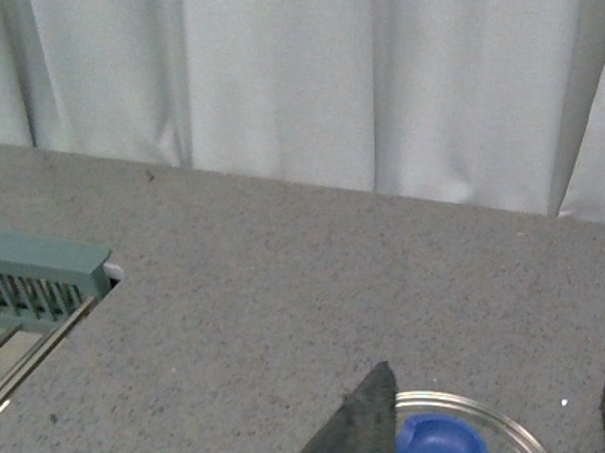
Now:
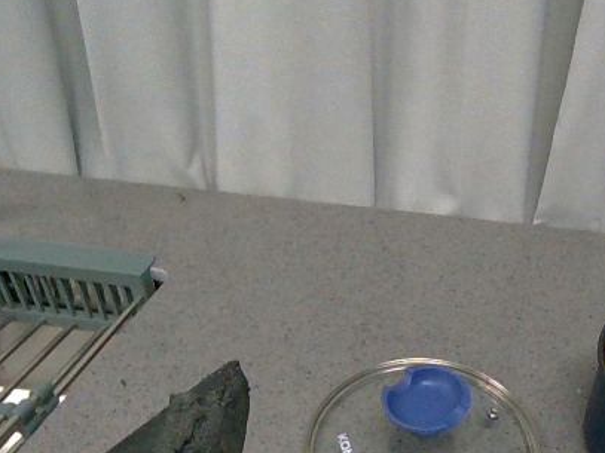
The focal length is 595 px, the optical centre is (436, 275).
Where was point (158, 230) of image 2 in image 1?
[118, 216]
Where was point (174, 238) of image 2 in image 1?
[137, 226]
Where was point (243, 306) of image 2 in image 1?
[211, 316]
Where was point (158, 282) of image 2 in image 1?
[113, 281]
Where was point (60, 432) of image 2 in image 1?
out of view
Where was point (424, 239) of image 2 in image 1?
[431, 233]
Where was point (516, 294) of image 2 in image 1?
[541, 305]
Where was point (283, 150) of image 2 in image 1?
[267, 123]
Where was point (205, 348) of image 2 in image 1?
[161, 371]
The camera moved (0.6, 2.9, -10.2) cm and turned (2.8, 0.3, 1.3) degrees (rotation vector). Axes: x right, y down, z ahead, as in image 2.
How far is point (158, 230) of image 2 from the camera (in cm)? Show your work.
Match in image 1: (118, 216)
Lens distortion: small
Without the rotation = (118, 216) rotated by (-2.8, -0.3, -1.3) degrees = (114, 252)
Disparity in x = 114 - 158 = -44 px
Pixels from centre = 114 - 436 = -322 px
Depth = (focal length · move right - pixels from centre · move ahead) / disparity = (595 · 0.6 - (-322) · (-10.2)) / (-44) = (357 - 3284.4) / (-44) = -2927.4 / (-44) = 66.5 cm
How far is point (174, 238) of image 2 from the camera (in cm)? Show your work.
Match in image 1: (137, 226)
Lens distortion: small
Without the rotation = (137, 226) rotated by (-2.8, -0.3, -1.3) degrees = (133, 262)
Disparity in x = 133 - 174 = -41 px
Pixels from centre = 133 - 436 = -303 px
Depth = (focal length · move right - pixels from centre · move ahead) / disparity = (595 · 0.6 - (-303) · (-10.2)) / (-41) = (357 - 3090.6) / (-41) = -2733.6 / (-41) = 66.7 cm
